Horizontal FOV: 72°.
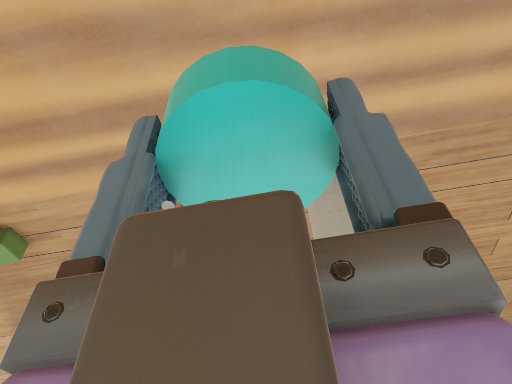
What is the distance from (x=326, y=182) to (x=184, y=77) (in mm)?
69

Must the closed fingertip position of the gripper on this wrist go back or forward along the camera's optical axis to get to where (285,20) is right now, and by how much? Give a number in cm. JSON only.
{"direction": "forward", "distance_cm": 8.1}

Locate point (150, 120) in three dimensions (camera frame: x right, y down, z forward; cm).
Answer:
(-4.4, -3.0, 14.6)

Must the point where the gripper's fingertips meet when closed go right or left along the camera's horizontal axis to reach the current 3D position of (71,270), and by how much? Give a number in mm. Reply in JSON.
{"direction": "left", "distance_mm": 45}

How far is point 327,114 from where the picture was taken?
0.402 ft

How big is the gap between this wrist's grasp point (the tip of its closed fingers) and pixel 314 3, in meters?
0.127

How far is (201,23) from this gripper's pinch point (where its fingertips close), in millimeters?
119

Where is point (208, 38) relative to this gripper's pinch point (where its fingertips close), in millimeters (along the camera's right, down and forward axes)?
(-29, -76, 87)

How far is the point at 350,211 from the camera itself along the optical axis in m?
0.122

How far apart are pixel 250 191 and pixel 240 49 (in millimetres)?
55

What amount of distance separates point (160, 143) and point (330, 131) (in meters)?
0.061

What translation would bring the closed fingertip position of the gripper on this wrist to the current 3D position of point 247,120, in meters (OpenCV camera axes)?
(0.001, 0.005, -0.034)

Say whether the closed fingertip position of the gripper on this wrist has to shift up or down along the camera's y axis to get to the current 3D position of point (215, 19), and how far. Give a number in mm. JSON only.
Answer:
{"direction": "up", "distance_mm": 85}

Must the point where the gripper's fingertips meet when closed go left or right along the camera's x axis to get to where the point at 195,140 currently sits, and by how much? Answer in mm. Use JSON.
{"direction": "left", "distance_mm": 18}

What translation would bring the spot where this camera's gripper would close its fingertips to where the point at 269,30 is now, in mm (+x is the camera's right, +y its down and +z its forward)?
(13, -81, 85)

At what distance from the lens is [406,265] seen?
0.219 ft

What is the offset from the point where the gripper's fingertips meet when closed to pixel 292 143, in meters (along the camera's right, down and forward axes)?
(0.018, 0.012, -0.026)

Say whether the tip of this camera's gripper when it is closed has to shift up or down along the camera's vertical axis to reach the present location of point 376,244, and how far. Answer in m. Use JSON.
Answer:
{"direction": "down", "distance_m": 0.040}

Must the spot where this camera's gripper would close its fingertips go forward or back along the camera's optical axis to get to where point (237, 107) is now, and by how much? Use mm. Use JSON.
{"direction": "back", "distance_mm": 38}

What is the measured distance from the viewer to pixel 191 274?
4.8 cm
